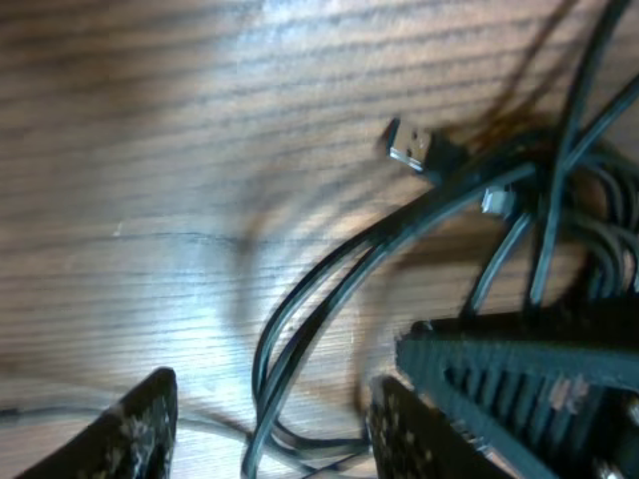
Check: the spot at pixel x=519, y=338 nearer than 7.3 inches to camera?
Yes
Find the distance between the spot at pixel x=406, y=418 and the spot at pixel x=314, y=204. Report lengths in inches.
Around 3.4 inches
is the spot at pixel x=373, y=135 further away than 8.8 inches from cam
No
Which of these is closer to the viewer: the spot at pixel x=565, y=272 or the spot at pixel x=406, y=418?
The spot at pixel x=406, y=418
